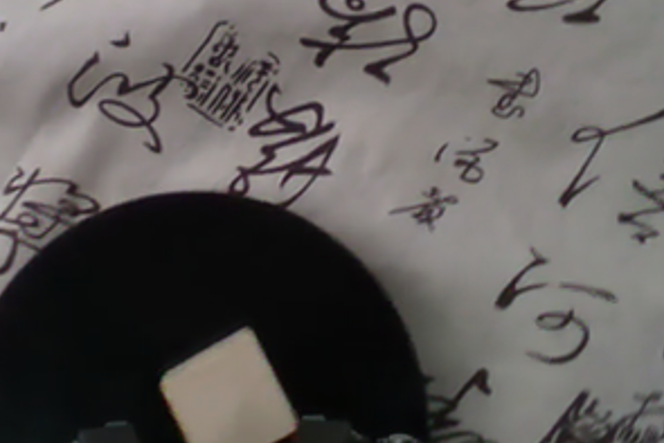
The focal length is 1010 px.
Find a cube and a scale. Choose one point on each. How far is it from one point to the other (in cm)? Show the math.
Cube: pixel (228, 399), depth: about 29.0 cm
Scale: pixel (115, 327), depth: about 32.0 cm
Gap across the image: about 3.9 cm
Depth gap = 32.0 - 29.0 = 3.0 cm
Straight-line distance = sqrt(gap across the image^2 + depth gap^2) = sqrt(3.9^2 + 3.0^2) = 4.9 cm
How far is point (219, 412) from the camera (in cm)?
28.9
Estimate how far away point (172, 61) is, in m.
0.342
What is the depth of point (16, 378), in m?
0.316
